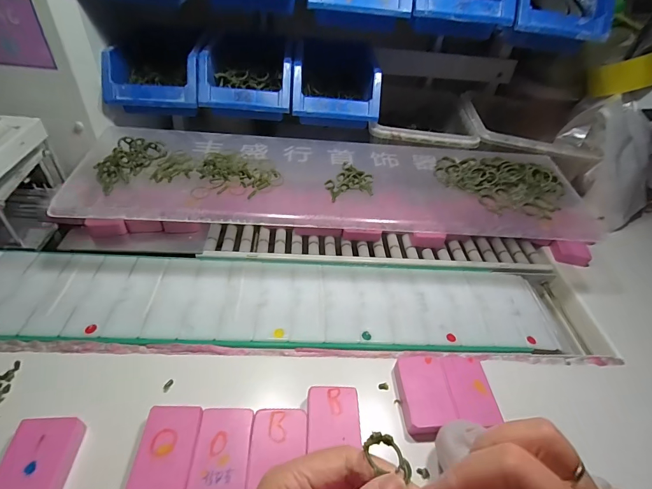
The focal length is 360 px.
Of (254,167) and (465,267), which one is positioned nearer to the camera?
(254,167)

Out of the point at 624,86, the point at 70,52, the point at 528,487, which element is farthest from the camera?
the point at 624,86

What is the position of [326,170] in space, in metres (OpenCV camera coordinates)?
(0.001, -0.093, 0.449)

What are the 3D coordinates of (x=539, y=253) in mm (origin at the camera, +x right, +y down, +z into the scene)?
(326, 14, 545)

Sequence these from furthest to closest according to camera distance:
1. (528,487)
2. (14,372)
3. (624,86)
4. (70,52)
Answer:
1. (624,86)
2. (70,52)
3. (14,372)
4. (528,487)

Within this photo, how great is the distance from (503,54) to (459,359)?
1.801 ft

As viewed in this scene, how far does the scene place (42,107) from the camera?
0.469 m

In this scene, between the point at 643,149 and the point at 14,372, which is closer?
the point at 14,372

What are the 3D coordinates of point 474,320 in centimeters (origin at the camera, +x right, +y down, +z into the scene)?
(17.4, 8.9, 41.8)

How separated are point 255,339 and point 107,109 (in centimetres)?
39.3

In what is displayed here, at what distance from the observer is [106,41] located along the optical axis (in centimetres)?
48.2

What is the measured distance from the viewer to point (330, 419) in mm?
308

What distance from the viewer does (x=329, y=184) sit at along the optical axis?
42.6 cm

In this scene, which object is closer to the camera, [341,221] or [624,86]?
[341,221]

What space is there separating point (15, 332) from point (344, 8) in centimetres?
49.6

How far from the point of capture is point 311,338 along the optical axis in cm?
38.3

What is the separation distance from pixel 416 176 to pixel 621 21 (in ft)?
1.508

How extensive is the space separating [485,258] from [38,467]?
536 mm

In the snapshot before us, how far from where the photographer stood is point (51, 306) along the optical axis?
0.382 metres

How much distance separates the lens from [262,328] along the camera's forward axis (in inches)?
15.20

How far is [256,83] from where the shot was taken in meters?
0.533

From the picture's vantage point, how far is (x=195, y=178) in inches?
16.18

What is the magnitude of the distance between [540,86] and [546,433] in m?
0.659
